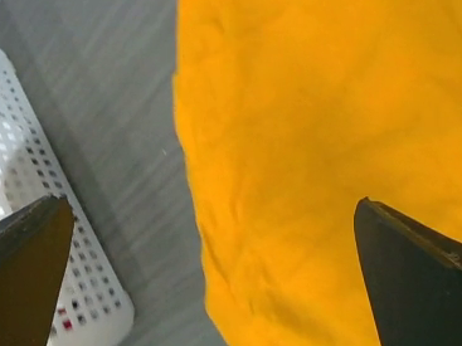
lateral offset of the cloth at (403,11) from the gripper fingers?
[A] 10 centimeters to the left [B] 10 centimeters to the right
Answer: [B] 10 centimeters to the right
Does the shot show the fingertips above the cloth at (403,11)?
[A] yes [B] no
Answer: [B] no
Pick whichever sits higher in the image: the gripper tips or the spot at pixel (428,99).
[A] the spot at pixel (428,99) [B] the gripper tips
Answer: [A] the spot at pixel (428,99)
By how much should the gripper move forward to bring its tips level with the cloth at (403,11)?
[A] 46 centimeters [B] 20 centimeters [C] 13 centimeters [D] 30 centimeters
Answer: [C] 13 centimeters
